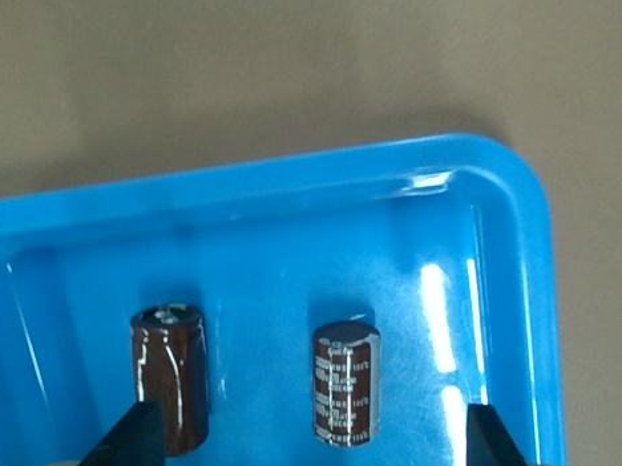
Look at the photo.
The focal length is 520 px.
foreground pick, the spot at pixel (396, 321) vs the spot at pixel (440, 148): The spot at pixel (440, 148).
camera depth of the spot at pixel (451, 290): 9.0 in.
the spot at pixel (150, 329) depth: 8.7 in.
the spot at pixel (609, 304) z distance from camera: 8.7 in.
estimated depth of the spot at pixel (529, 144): 8.4 in.
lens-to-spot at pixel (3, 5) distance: 9.0 in.
